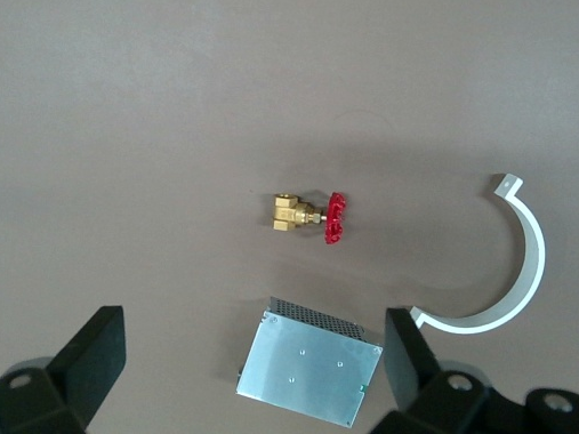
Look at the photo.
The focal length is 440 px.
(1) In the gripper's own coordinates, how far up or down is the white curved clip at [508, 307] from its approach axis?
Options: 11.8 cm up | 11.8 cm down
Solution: 11.8 cm down
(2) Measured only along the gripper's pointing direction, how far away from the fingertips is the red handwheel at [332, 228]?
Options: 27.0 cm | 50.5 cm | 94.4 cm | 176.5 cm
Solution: 27.0 cm
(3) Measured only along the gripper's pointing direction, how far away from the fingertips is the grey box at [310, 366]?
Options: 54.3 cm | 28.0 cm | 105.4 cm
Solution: 28.0 cm
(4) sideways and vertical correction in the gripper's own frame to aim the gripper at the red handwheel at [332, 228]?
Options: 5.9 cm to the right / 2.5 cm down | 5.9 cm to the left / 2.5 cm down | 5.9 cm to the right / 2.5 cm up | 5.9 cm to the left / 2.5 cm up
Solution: 5.9 cm to the right / 2.5 cm down
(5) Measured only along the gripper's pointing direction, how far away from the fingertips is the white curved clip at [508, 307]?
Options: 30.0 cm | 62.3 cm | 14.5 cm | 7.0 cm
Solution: 30.0 cm
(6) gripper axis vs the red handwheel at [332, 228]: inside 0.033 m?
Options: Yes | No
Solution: No
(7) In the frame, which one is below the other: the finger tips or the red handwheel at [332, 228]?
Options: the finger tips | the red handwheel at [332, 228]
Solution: the finger tips
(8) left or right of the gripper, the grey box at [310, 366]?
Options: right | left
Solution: right
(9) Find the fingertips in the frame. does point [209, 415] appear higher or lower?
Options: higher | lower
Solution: lower
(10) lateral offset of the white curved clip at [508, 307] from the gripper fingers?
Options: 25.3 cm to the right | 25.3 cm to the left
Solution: 25.3 cm to the right
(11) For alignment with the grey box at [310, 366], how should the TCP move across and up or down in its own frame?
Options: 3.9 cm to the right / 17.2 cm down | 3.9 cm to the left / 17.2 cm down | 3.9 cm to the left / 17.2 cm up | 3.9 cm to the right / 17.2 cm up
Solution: 3.9 cm to the right / 17.2 cm down
